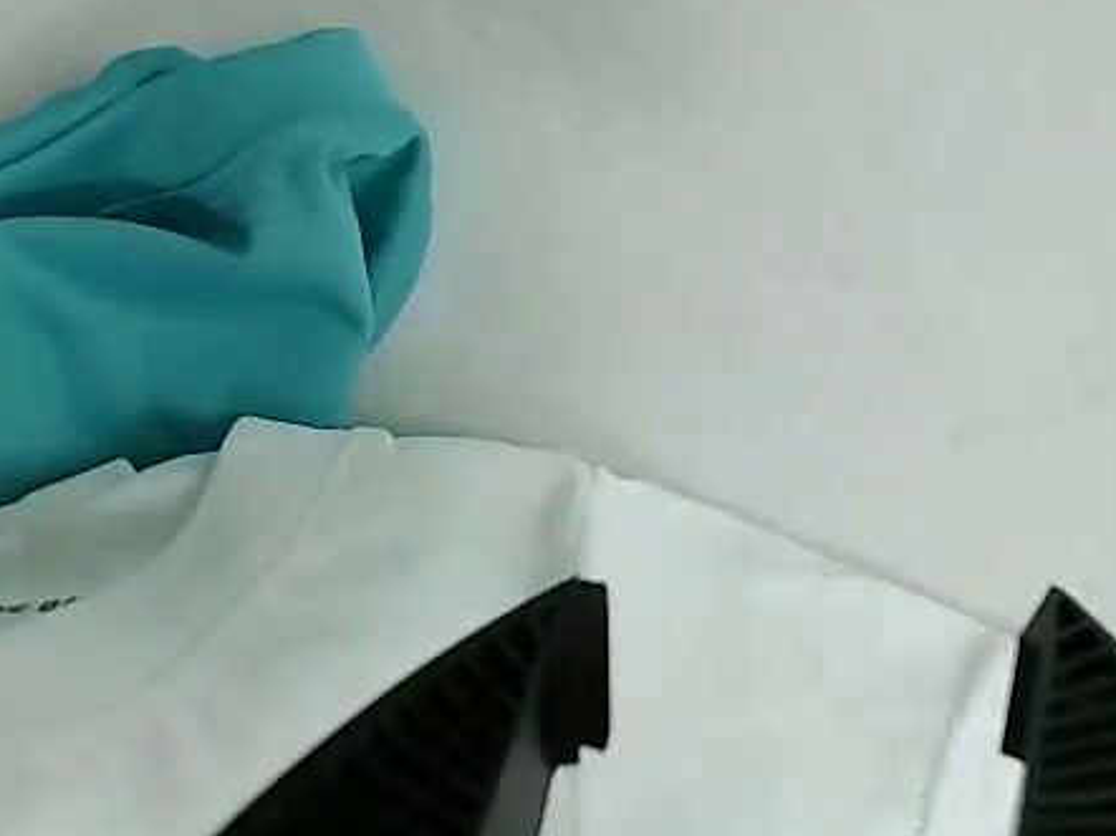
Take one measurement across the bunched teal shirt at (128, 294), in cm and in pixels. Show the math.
Real size ~ 6.9 cm
Endpoints: (75, 88), (171, 457)
Apparent size = sqrt((171 - 75)**2 + (457 - 88)**2) = 381 px
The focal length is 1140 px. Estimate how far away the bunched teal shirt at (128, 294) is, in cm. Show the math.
Depth = focal length * real size / apparent size = 1140 * 6.9 / 381 = 20.6 cm
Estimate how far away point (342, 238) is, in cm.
21.3
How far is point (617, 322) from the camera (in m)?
0.240
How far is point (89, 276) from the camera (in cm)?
21.0
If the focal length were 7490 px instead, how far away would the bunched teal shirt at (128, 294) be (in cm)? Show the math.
Depth = focal length * real size / apparent size = 7490 * 6.9 / 381 = 135.6 cm
